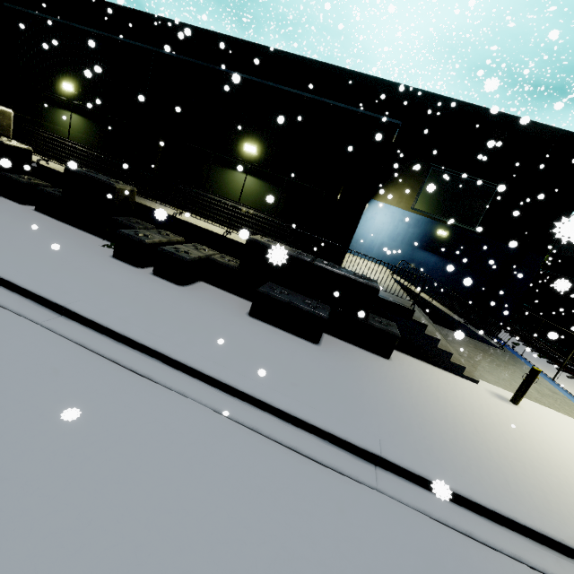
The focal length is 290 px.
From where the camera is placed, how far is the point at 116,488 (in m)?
3.02

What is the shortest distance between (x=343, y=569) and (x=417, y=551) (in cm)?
110

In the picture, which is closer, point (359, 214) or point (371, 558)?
point (371, 558)

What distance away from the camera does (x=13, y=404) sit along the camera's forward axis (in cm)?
349

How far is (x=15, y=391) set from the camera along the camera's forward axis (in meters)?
3.66

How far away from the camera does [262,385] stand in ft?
16.3

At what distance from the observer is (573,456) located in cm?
642

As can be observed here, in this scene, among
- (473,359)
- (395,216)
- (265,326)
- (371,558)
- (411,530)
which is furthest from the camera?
(395,216)

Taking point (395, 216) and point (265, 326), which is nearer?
point (265, 326)

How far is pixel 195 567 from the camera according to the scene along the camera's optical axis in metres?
2.64

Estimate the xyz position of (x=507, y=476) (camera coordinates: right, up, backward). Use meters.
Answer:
(3.80, -3.27, -4.95)

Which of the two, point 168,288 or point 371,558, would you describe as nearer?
point 371,558

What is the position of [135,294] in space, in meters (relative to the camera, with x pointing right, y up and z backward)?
(-3.45, -0.17, -6.56)

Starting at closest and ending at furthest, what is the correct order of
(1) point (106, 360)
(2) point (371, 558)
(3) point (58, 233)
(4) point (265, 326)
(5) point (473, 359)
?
(2) point (371, 558), (1) point (106, 360), (4) point (265, 326), (3) point (58, 233), (5) point (473, 359)

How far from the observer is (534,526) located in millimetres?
4070

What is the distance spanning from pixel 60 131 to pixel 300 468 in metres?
15.6

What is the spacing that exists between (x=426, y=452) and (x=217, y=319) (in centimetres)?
487

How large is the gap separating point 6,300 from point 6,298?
0.37ft

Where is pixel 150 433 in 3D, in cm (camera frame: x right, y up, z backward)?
(-178, -191, -374)

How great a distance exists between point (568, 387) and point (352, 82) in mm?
17814

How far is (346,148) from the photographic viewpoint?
31.5 ft

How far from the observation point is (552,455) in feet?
20.1

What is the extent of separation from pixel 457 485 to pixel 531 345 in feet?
56.7
